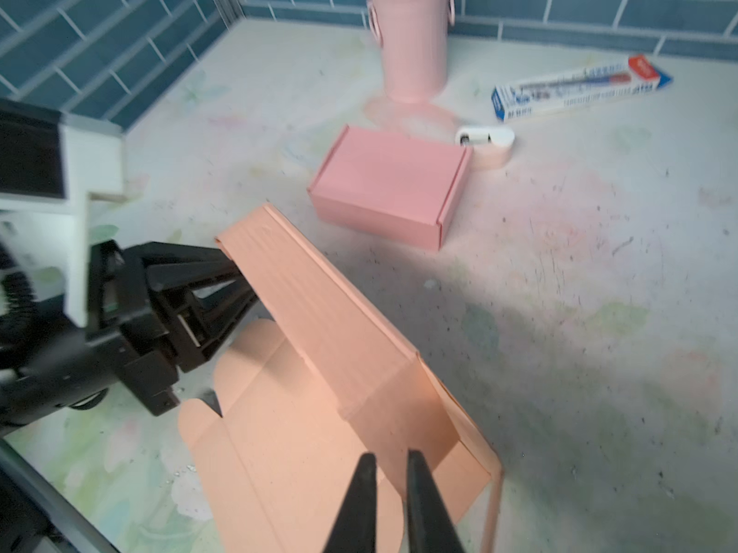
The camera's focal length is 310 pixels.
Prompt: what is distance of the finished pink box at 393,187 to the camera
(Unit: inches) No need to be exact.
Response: Approximately 13 in.

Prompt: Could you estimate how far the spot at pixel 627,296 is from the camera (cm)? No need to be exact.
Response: Approximately 27 cm.

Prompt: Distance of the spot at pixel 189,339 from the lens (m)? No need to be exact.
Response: Approximately 0.20 m.

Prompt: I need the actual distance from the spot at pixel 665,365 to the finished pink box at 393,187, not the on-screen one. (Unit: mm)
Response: Approximately 279 mm.

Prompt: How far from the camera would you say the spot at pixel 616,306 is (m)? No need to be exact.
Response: Approximately 0.27 m.

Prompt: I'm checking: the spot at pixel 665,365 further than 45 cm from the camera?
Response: No.

